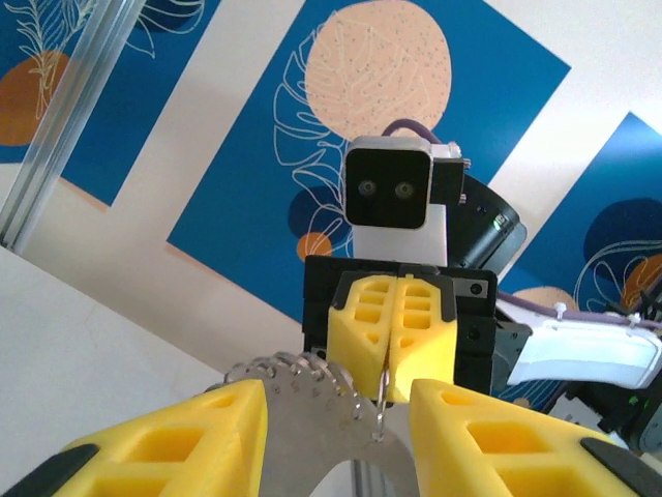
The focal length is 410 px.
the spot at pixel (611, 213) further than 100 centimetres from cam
no
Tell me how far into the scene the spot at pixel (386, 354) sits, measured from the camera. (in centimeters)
13.8
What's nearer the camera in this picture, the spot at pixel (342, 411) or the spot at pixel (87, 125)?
spot at pixel (342, 411)
